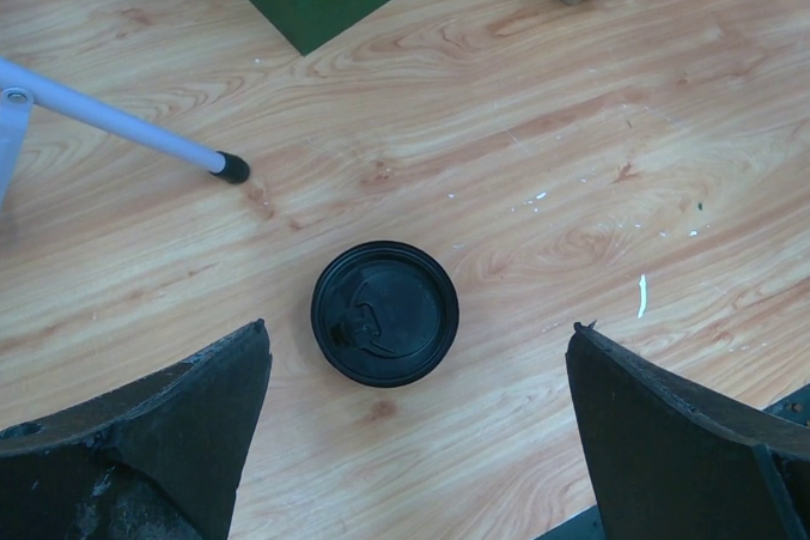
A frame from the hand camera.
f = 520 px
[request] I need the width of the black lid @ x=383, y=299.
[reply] Approximately 9.4 cm.
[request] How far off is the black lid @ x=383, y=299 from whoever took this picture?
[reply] That's 33.9 cm.
